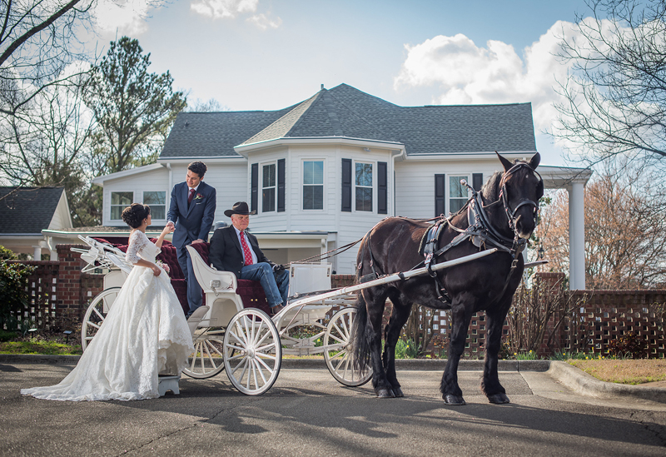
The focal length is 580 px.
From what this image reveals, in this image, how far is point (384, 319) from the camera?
431 inches

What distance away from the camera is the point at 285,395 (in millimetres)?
6660

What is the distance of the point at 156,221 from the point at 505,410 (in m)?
19.4

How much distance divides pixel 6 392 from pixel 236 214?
11.1 ft

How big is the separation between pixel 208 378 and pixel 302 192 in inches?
458

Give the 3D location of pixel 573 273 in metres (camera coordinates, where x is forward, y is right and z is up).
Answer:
(19.78, 8.22, -1.54)

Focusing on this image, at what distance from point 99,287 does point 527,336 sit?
27.4 feet

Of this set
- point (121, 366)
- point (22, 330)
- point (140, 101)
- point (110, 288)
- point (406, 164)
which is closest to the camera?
point (121, 366)

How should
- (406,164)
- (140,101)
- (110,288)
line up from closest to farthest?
(110,288) → (406,164) → (140,101)

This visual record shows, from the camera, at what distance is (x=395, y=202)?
21062mm

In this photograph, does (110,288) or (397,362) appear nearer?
(110,288)

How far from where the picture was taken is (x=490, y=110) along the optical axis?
75.8 ft

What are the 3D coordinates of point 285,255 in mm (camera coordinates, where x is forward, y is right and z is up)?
(21281, -1732, -981)

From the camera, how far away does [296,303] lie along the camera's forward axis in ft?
22.0

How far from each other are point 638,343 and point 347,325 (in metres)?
5.10

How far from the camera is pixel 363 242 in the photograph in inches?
287

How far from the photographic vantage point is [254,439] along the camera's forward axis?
14.6 feet

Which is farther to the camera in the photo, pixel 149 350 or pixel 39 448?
pixel 149 350

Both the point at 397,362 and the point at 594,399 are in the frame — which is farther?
the point at 397,362

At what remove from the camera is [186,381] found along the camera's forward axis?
7.95 meters

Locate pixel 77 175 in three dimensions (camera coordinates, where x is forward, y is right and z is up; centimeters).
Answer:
(3578, -1580, 330)

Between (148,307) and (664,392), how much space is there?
5.71 metres

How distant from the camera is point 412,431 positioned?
464 cm
